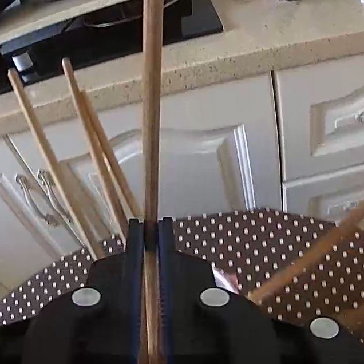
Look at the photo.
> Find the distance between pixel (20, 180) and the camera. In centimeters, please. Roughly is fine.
Around 55 centimeters.
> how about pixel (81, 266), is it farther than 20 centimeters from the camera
yes
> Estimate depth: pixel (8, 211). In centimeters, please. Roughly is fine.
That's 62 centimeters.
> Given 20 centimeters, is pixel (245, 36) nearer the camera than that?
no
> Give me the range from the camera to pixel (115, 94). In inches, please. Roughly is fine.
It's 17 inches away.
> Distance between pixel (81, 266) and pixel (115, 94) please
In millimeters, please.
It comes to 218 millimeters.
